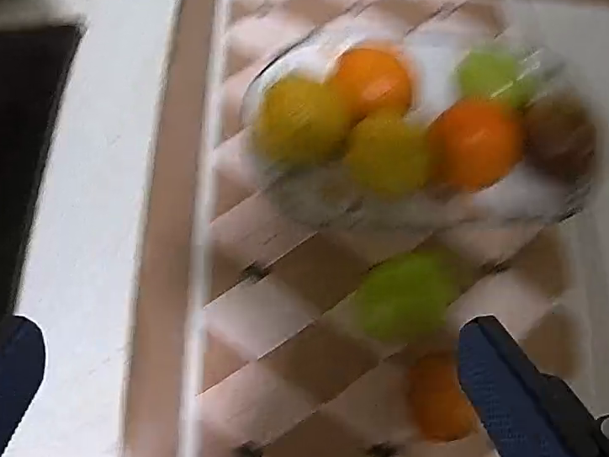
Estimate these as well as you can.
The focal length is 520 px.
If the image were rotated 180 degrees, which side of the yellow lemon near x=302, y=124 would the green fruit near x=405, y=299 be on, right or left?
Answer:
Left
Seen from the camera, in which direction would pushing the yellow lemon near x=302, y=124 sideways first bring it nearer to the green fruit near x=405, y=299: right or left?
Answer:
Right
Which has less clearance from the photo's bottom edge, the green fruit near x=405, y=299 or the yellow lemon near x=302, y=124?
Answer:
The green fruit
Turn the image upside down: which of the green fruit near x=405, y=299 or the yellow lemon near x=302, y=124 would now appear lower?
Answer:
The yellow lemon
